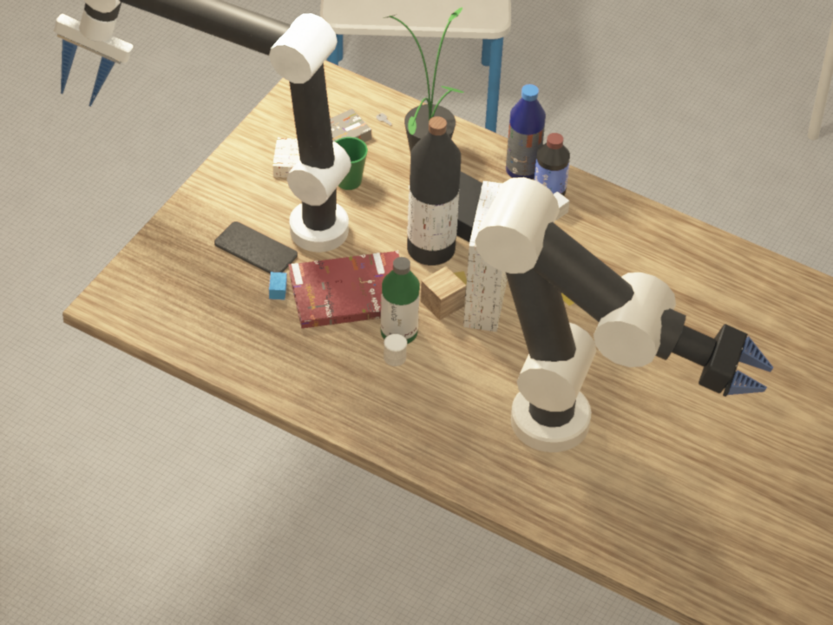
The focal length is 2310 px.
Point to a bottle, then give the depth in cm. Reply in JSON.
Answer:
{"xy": [525, 134], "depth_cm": 420.3}

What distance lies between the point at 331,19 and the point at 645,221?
4.364 feet

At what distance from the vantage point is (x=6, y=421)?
5077 mm

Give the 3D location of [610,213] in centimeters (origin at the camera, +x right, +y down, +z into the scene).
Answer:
(35.6, -18.2, 424.4)

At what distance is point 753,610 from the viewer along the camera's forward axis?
3.669 meters

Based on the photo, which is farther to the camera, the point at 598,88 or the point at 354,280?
the point at 598,88

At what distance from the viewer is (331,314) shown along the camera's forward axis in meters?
4.030

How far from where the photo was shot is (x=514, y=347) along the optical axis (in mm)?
4020

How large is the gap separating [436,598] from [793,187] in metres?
1.508

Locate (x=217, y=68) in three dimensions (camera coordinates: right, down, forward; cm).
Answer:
(-50.4, -61.8, 585.5)

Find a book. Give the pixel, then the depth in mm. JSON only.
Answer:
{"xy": [340, 288], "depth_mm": 4071}

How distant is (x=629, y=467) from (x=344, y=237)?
0.696 meters

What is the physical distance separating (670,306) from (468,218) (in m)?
0.632

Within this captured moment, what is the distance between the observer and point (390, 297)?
3.928 meters

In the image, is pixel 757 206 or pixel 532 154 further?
pixel 757 206

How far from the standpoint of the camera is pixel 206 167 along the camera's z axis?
428.9 centimetres

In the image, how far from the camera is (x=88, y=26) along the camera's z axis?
4.132 m

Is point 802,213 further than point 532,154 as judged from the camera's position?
Yes

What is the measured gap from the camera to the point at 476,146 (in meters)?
4.349
